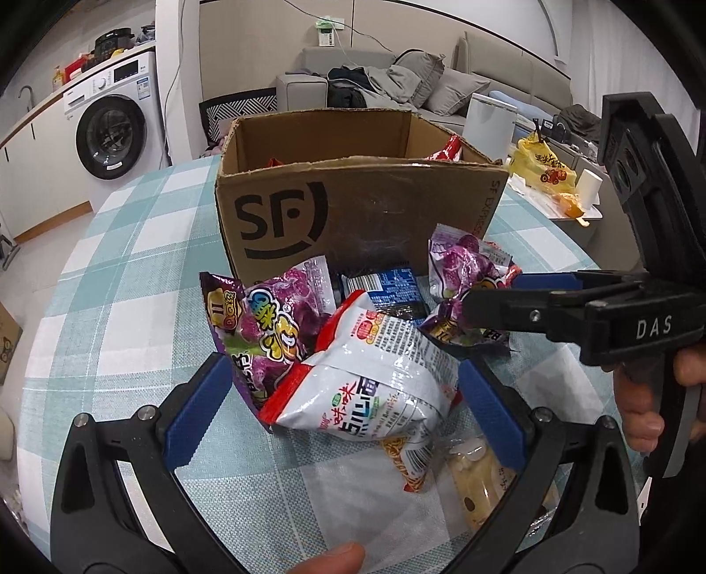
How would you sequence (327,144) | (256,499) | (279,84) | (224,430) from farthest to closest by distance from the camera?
(279,84) > (327,144) > (224,430) > (256,499)

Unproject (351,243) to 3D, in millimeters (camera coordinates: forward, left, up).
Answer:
(221, -4, 27)

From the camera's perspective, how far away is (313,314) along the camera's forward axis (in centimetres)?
18.2

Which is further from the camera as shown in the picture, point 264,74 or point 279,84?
point 264,74

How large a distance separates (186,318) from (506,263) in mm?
272

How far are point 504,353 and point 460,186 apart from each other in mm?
143

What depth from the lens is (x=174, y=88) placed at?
1.059 metres

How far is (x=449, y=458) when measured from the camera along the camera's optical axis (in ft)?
0.456

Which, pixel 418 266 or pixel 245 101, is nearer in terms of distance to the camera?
pixel 418 266

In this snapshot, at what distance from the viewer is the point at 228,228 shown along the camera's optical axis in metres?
0.183

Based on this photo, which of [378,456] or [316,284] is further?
[316,284]

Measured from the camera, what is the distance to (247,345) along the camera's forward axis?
15.4cm

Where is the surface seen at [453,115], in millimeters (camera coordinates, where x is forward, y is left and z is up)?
(1768, -860, 1300)

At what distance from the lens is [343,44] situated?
68.80 inches

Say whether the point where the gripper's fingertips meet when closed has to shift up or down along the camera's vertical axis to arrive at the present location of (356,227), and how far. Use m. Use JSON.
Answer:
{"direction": "up", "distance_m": 0.074}

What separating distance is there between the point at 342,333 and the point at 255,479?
0.387ft

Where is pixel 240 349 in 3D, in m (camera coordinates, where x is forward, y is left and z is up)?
(0.153, 0.064, -0.044)

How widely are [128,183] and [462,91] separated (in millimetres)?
2283

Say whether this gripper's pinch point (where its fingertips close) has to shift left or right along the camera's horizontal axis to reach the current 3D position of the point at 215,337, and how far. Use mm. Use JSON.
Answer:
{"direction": "left", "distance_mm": 75}

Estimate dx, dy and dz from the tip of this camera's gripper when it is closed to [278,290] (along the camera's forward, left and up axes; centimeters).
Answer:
(4.1, 4.3, 2.7)

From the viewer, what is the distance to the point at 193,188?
413 millimetres

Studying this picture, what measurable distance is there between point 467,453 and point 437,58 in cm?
230.4

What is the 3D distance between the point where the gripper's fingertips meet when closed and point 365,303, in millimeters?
46

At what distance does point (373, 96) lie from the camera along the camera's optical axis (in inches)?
51.31

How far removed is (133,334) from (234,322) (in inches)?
6.04

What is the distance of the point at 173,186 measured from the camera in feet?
1.392

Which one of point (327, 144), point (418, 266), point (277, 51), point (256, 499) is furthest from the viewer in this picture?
point (277, 51)
